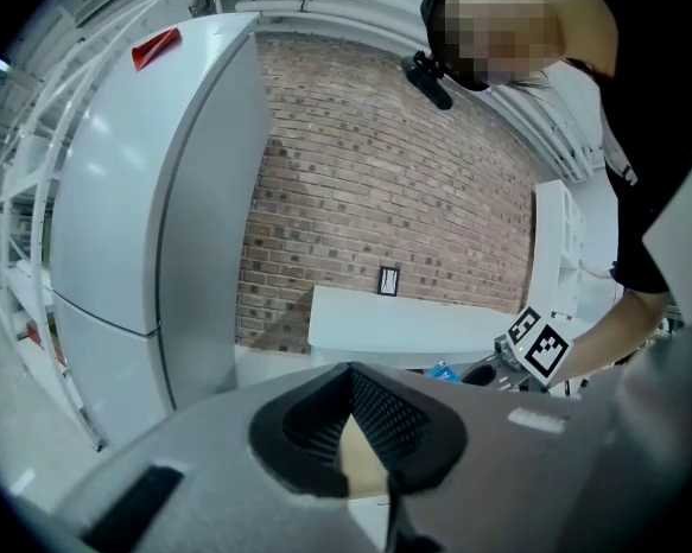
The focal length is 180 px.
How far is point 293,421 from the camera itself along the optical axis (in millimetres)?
55

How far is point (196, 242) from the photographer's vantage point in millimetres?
386

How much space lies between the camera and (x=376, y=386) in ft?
0.253

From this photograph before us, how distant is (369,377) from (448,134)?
1.469m

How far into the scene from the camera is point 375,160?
858mm

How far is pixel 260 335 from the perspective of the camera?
2.800 feet

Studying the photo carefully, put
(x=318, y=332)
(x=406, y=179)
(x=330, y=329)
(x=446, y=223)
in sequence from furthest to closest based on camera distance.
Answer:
(x=446, y=223) > (x=406, y=179) > (x=330, y=329) > (x=318, y=332)

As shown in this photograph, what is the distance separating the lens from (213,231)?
0.462 metres

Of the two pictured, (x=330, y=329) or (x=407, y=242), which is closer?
(x=330, y=329)

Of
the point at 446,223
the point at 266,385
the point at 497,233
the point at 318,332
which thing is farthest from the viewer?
the point at 497,233

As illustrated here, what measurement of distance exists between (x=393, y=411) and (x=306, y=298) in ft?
2.767

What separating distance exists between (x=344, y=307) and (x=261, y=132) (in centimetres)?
79.6

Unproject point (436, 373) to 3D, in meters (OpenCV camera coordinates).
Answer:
(0.131, 0.141, 0.226)

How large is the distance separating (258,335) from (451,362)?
862mm

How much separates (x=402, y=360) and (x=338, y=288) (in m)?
0.547

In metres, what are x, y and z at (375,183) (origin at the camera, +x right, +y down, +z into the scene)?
(0.156, -0.491, 0.873)

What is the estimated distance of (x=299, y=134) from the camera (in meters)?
0.769

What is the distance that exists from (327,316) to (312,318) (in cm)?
4.8

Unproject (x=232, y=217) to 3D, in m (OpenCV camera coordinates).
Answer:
(-0.415, -0.215, 0.570)

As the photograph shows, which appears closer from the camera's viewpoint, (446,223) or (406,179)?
(406,179)

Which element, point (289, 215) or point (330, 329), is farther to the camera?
point (289, 215)

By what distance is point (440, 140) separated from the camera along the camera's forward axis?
0.913 meters

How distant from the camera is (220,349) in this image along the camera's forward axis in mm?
609
